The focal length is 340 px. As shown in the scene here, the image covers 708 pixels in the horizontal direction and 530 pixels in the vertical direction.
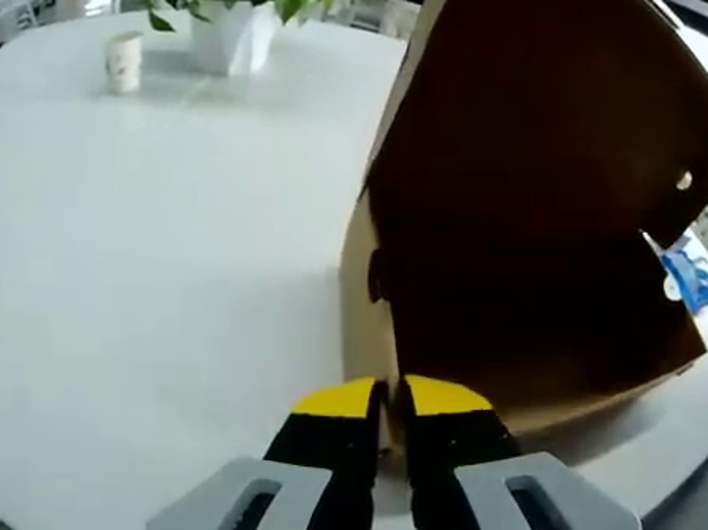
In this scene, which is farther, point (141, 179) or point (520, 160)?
point (141, 179)

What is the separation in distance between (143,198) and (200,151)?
3.60 inches

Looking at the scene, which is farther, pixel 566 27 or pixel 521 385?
pixel 521 385

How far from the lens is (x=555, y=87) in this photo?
151mm

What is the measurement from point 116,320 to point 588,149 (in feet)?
1.161

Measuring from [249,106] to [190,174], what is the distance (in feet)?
0.540

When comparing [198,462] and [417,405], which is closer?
[417,405]

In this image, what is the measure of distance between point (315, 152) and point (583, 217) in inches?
11.20

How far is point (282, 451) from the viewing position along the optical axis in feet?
0.235

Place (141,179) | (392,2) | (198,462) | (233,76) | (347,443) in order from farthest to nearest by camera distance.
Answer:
(392,2) → (233,76) → (141,179) → (198,462) → (347,443)

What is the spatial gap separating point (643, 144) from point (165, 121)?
507 millimetres

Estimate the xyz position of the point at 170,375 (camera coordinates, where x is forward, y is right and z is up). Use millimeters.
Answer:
(182, -118, -72)

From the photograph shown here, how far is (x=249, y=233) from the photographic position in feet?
0.880

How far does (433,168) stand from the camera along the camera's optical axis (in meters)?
0.198

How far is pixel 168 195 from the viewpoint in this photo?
27.4 centimetres

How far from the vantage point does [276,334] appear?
219 millimetres

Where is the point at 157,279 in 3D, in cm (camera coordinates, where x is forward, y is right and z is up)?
(22.1, -14.8, -1.4)

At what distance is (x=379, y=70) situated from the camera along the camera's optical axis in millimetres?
609

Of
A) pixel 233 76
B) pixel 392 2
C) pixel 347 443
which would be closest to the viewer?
pixel 347 443

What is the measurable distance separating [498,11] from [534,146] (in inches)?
3.70

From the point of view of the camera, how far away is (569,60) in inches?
5.32

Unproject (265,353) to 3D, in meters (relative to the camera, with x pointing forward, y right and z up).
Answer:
(0.208, -0.058, -0.058)

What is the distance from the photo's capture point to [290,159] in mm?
346
